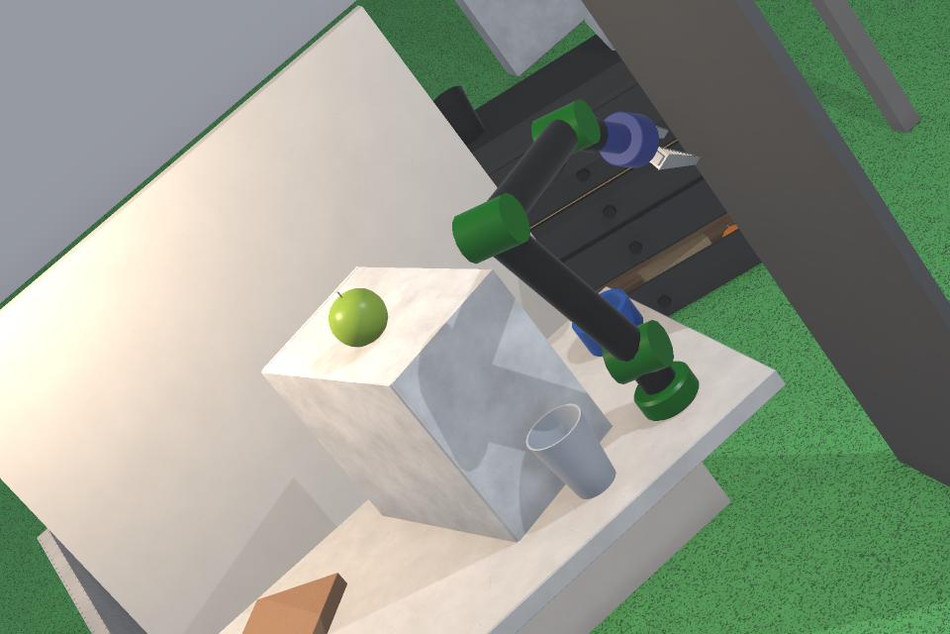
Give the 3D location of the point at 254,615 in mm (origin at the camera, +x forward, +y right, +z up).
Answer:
(3022, -316, -429)

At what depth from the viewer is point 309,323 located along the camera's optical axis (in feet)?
9.807

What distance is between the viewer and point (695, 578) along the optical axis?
11.787 feet

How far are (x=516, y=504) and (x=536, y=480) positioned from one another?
0.148ft

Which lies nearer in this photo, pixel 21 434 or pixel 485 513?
pixel 485 513

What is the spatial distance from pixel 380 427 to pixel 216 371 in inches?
21.98

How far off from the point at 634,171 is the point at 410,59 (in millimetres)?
2434

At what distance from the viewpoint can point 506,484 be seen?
2.783 metres

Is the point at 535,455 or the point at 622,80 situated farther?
the point at 622,80

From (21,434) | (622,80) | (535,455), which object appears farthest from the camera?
(622,80)

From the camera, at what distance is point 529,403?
280.1 cm

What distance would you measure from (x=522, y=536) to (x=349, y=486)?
0.675 meters

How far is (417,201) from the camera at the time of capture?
3.352m

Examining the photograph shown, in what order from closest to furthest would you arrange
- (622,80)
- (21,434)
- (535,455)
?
(535,455), (21,434), (622,80)

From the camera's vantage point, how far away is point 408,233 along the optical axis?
132.22 inches

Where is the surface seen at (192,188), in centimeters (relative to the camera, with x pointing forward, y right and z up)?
(320.9, -43.1, 19.6)

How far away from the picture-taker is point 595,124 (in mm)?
2918

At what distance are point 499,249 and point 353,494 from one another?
0.961m

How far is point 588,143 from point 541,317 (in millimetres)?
640

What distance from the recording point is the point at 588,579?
3629mm

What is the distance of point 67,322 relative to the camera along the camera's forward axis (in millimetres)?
3184

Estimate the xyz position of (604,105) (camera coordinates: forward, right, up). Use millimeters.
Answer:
(4050, 249, 407)

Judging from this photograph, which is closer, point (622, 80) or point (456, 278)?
point (456, 278)
